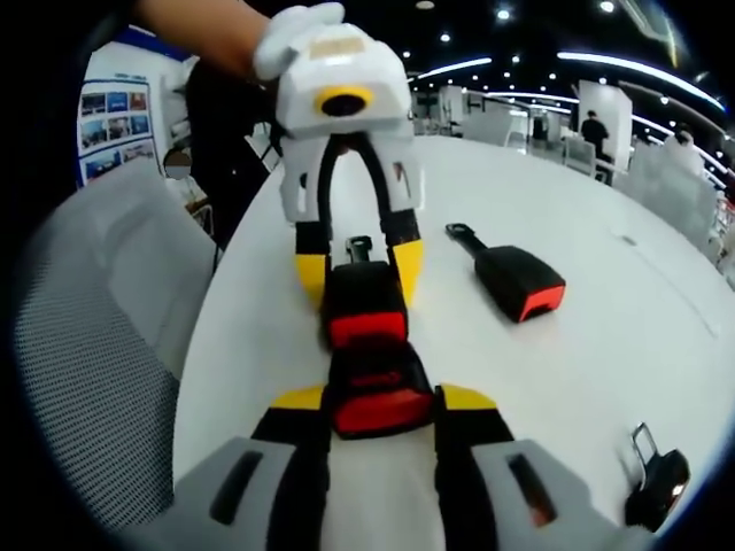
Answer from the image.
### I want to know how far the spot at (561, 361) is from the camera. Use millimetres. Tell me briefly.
The spot at (561, 361) sits 122 millimetres from the camera.

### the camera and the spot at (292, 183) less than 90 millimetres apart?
nope

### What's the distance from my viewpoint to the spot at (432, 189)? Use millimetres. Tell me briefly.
In this image, the depth of the spot at (432, 189) is roughly 403 millimetres.

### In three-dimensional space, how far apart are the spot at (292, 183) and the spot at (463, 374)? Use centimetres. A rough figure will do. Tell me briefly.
Between the spot at (292, 183) and the spot at (463, 374), the distance is 16 centimetres.

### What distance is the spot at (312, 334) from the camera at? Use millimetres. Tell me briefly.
The z-distance from the camera to the spot at (312, 334) is 166 millimetres.

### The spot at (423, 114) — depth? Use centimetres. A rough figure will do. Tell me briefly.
Along the camera's viewing axis, the spot at (423, 114) is 509 centimetres out.

